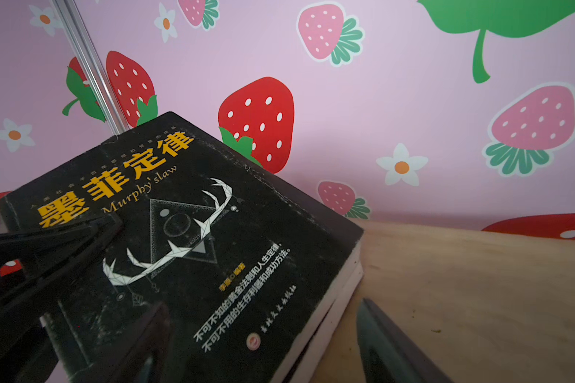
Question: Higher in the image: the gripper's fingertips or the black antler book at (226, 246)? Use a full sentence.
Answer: In the image, the black antler book at (226, 246) appears higher than the gripper's fingertips.

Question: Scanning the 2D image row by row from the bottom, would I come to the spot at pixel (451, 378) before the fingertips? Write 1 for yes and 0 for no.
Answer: 1.

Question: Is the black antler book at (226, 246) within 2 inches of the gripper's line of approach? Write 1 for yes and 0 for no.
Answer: 1

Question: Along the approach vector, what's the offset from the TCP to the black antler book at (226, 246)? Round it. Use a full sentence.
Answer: Depth-wise, along the approach, the black antler book at (226, 246) lies in front of the fingers by 5 centimeters.

